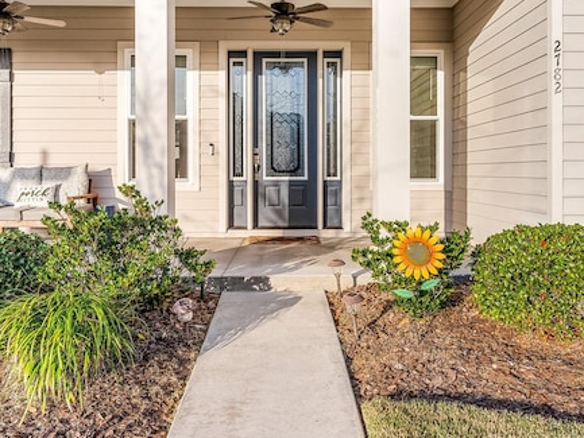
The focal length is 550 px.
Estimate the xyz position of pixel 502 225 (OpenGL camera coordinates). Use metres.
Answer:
(1.87, -0.06, -4.82)

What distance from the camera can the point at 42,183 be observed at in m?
5.77

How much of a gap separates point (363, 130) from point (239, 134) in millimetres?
1413

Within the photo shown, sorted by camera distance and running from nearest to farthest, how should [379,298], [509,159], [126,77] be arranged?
[379,298] < [509,159] < [126,77]

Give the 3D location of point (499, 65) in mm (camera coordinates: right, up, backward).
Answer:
(1860, 1378, -4799)

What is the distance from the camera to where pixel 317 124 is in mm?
6177

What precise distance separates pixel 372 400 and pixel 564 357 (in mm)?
1188

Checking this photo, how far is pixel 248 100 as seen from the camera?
20.2 feet

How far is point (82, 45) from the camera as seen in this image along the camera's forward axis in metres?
5.99

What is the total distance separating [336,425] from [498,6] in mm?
4111

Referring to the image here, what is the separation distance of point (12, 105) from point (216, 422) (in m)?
5.07

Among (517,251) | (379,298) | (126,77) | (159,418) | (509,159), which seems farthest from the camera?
(126,77)

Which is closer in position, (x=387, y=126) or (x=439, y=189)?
(x=387, y=126)

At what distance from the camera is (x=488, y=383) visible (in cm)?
265

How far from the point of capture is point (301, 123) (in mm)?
6226

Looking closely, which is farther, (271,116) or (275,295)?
(271,116)

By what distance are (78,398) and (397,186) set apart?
2728 mm

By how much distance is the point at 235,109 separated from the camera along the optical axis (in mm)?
6192

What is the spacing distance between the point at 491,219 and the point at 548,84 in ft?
4.75

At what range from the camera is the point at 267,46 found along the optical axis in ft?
19.9

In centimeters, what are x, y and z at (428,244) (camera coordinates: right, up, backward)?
(83, -15, -332)

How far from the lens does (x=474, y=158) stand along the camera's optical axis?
5.46 meters

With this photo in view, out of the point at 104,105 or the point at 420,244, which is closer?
the point at 420,244
